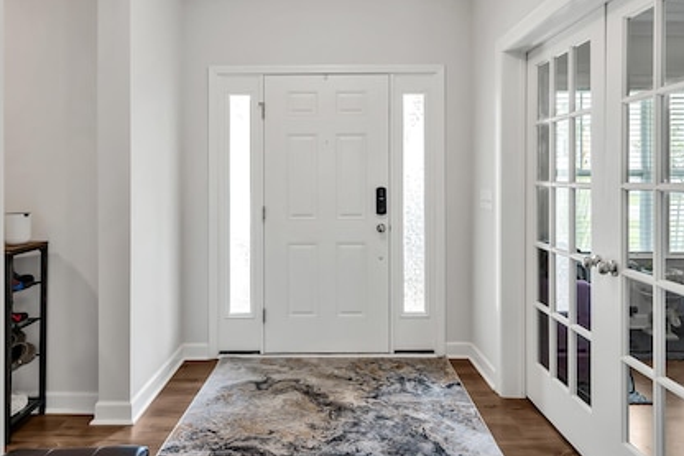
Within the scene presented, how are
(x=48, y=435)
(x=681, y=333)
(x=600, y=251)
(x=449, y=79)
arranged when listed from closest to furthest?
(x=681, y=333)
(x=600, y=251)
(x=48, y=435)
(x=449, y=79)

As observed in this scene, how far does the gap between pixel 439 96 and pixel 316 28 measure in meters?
1.00

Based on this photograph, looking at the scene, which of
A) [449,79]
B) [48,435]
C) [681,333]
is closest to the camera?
[681,333]

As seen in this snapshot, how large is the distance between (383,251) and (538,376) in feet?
4.39

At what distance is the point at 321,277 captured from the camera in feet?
12.6

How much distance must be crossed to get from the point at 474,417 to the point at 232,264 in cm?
194

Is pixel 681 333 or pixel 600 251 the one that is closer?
pixel 681 333

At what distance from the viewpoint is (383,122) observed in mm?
3726

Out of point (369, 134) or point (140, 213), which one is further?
point (369, 134)

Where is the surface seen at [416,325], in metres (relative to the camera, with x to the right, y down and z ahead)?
(0.55, 0.69, 3.85)

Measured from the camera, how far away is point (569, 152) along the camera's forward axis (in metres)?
2.44

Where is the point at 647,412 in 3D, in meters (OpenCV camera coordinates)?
(1.11, 0.66, 1.92)

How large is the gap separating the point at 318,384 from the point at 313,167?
4.80 ft

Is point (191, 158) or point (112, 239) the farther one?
point (191, 158)

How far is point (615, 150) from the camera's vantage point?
200 cm

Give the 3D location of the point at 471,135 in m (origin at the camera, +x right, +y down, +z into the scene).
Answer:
(0.93, -0.66, 3.70)

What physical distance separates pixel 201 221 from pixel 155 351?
0.94m

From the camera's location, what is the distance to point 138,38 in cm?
285

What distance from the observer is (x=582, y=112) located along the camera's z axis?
90.2 inches

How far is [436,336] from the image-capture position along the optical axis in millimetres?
3844

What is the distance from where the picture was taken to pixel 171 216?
3536mm

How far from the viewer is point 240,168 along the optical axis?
150 inches

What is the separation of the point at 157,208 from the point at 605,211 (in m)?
2.47
